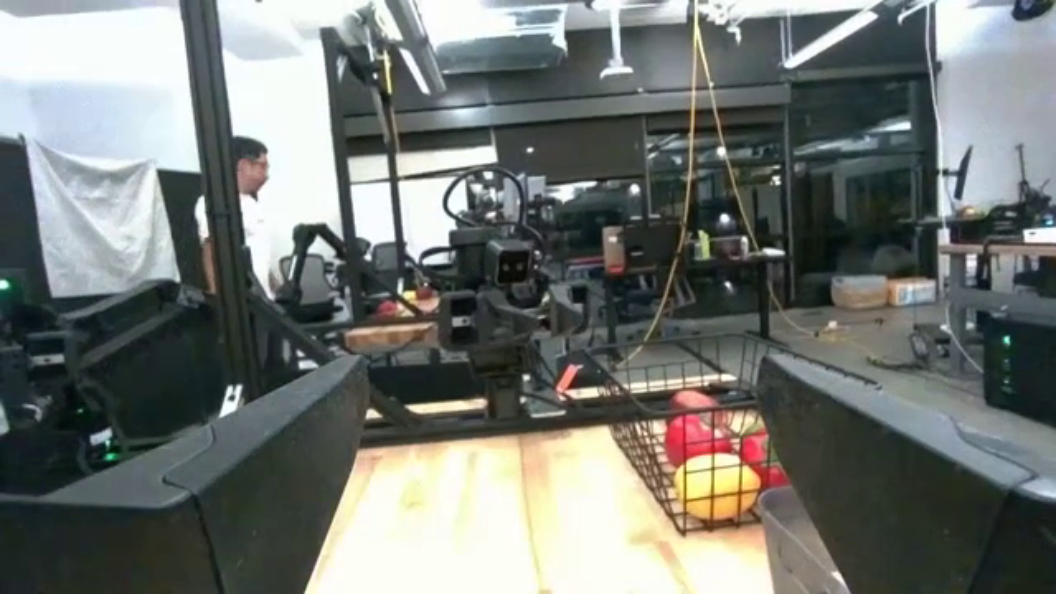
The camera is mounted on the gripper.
- Ignore everything else; how wide is the yellow-orange round fruit at column 716, row 480, in cm?
- Close to 7.5 centimetres.
- What's the camera depth reading for the yellow-orange round fruit at column 716, row 480, in cm?
- Approximately 48.7 centimetres.
